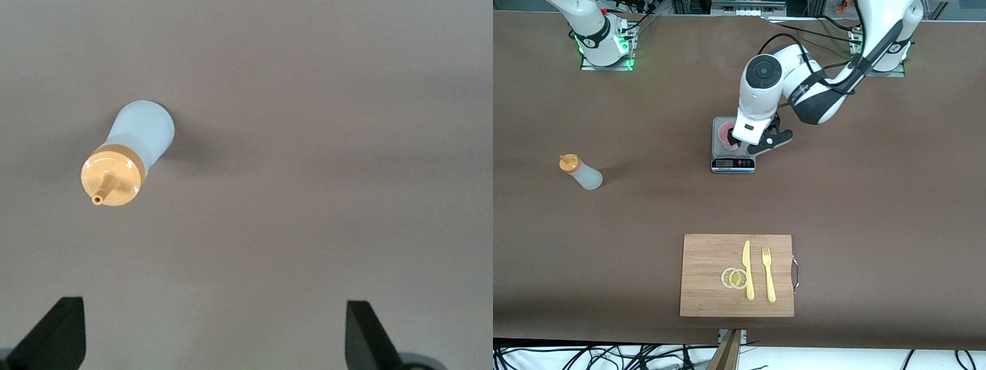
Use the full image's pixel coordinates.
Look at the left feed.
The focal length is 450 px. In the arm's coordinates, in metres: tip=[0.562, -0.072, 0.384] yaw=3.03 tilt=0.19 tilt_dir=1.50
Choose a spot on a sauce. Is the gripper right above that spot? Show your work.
Sauce: at (131, 150)
Where the gripper would land: (232, 99)
Error right in the image ≈ -0.091 m
Error up in the image ≈ -0.016 m
Image right, in the arm's axes = (cos(yaw), sin(yaw)) = (cos(3.03), sin(3.03)) = (-0.994, 0.111)
Image up, in the arm's axes = (-sin(yaw), cos(yaw)) = (-0.111, -0.994)
Move = error right * image right + error up * image up = -0.091 * (-0.994, 0.111) + (-0.016) * (-0.111, -0.994) = (0.092, 0.006) m
New position = tip + move = (0.562, -0.072) + (0.092, 0.006) = (0.654, -0.066) m
Distance to move = sqrt(0.092^2 + 0.006^2) = 0.092 m
Lined up (within 0.02 m)? 0.092 >= 0.02, so no
